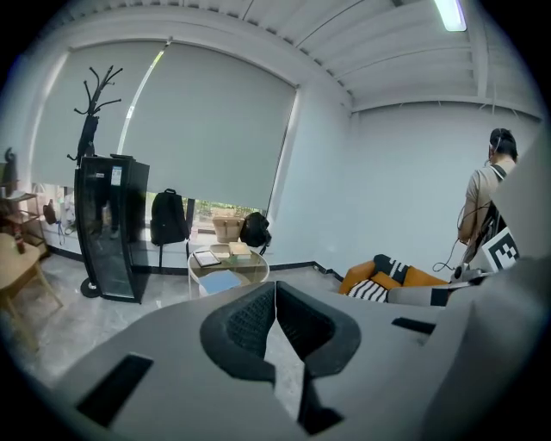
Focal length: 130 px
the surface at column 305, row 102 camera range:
1.37 meters.
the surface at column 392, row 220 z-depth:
1.35 meters.
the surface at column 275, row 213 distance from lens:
1.64 meters.
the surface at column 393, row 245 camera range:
1.31 meters.
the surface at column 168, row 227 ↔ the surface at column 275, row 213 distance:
1.19 meters.
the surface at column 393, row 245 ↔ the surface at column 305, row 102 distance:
2.20 meters.
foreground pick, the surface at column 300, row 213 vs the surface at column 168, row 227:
The surface at column 168, row 227.
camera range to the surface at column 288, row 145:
1.55 meters.
